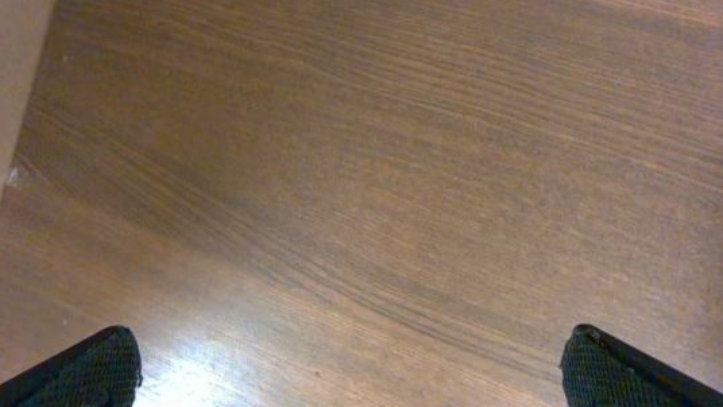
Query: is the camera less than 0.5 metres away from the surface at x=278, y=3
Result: yes
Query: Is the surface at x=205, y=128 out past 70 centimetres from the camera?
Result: no
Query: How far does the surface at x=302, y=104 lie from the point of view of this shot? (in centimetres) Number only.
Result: 35.6
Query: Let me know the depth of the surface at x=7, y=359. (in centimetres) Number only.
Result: 42.3
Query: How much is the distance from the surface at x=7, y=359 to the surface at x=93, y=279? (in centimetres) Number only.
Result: 13.0
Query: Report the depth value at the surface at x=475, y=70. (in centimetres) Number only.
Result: 32.6
